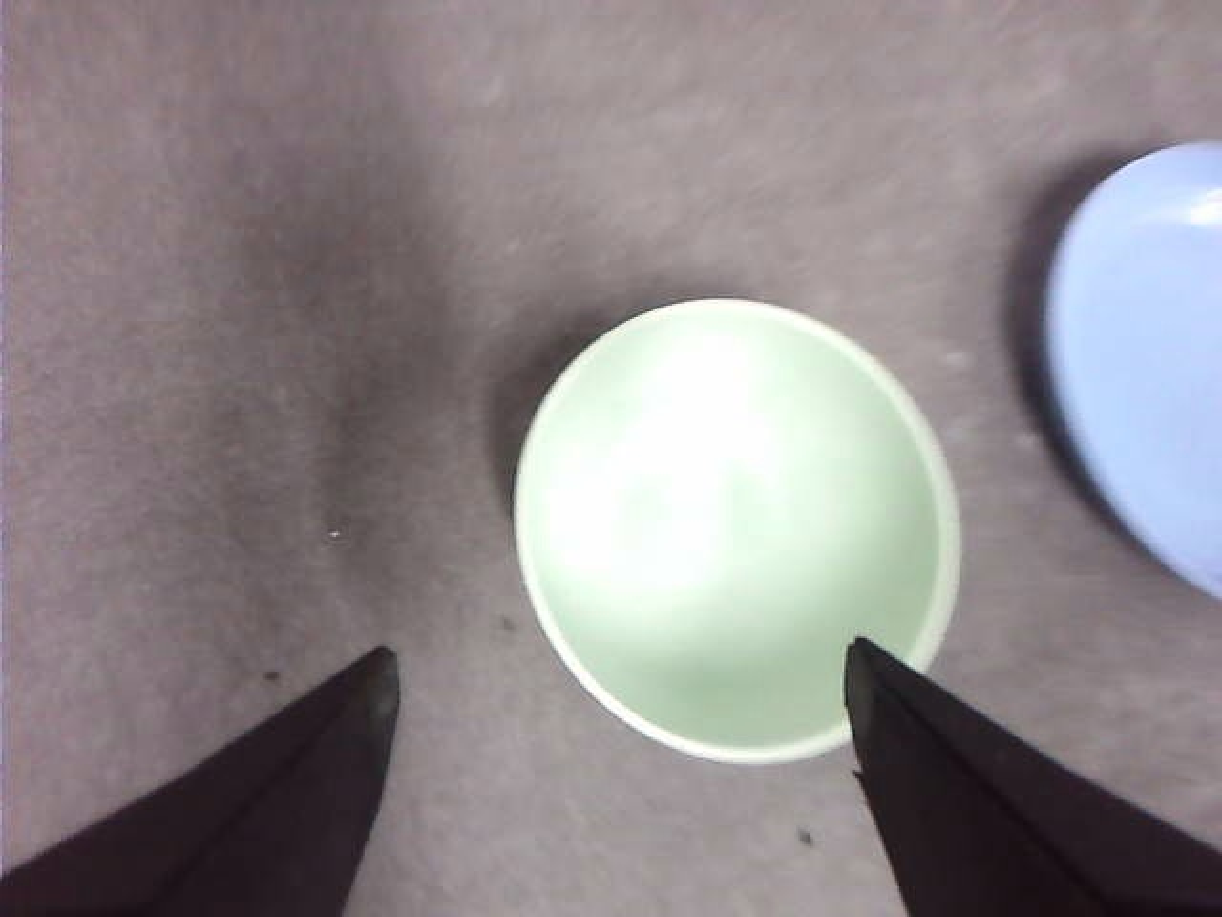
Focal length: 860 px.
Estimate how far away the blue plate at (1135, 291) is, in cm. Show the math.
Physical span ≈ 15.2 cm
Edge pixels: (1134, 163), (1134, 532)
Span in pixels = 532 − 163 = 369 px
Depth = focal length × physical span / span in pixels = 860 × 15.2 / 369 = 35.4 cm
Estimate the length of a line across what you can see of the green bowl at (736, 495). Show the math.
Physical span ≈ 13.7 cm
Edge pixels: (576, 674), (893, 379)
Span in pixels = √((893 − 576)² + (674 − 379)²) = 433 px
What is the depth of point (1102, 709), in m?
0.33
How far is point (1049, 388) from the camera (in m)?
0.36
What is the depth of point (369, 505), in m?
0.29
